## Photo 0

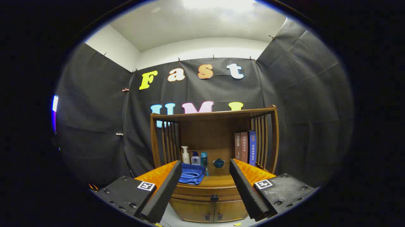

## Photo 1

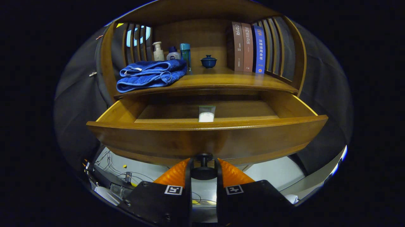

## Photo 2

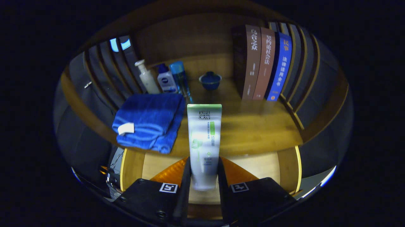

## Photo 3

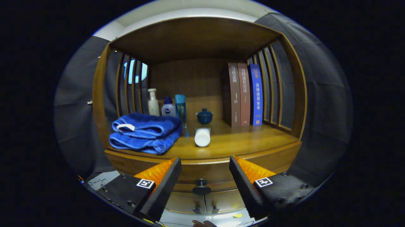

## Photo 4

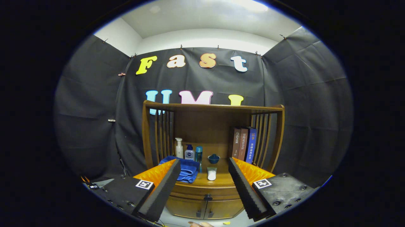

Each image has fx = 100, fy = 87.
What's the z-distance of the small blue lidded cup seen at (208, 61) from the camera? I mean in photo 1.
14 inches

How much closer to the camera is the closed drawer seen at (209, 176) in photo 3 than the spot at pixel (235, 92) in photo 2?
5 inches

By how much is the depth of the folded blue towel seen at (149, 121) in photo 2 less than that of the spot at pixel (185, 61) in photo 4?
35 inches

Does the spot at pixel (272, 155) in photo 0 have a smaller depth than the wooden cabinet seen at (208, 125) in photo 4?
Yes

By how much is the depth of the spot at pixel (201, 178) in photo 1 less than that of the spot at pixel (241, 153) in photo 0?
17 inches

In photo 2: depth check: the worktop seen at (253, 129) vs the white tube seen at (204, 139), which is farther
The worktop

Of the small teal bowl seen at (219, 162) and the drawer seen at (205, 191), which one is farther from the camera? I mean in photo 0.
The small teal bowl

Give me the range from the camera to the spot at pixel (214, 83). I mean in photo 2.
11 inches

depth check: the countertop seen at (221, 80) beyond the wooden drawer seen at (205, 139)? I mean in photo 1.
Yes

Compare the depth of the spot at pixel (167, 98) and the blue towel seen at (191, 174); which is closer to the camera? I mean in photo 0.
The blue towel seen at (191, 174)

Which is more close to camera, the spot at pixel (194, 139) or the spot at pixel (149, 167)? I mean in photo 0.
The spot at pixel (194, 139)

